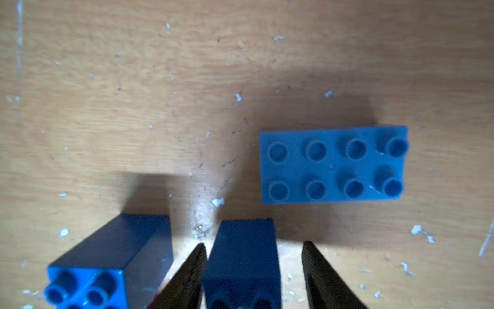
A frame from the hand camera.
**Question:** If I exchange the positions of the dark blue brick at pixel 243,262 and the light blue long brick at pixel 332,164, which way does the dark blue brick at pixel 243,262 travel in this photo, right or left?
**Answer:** right

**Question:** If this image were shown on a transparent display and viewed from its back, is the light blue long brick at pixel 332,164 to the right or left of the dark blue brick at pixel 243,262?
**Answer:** left

